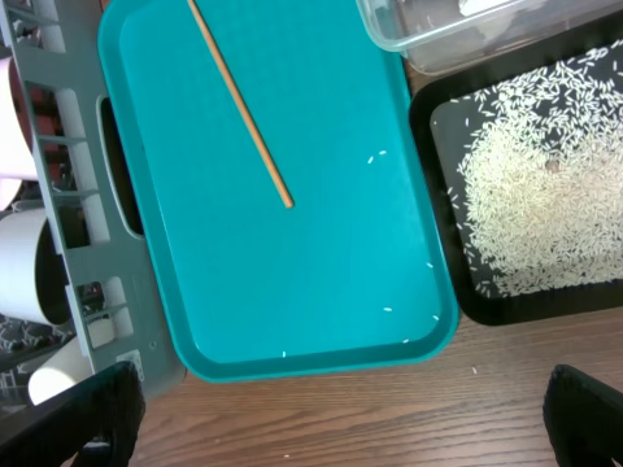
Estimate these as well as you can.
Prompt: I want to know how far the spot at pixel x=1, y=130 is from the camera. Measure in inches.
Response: 14.9 inches.

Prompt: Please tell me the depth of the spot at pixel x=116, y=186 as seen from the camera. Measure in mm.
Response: 444 millimetres.

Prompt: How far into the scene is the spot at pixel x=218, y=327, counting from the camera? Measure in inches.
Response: 17.8 inches.

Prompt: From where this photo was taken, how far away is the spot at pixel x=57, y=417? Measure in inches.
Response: 2.8 inches.

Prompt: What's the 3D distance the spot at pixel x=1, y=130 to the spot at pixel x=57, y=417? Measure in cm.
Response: 39.8 centimetres.

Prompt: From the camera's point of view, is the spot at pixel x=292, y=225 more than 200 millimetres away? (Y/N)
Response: Y.

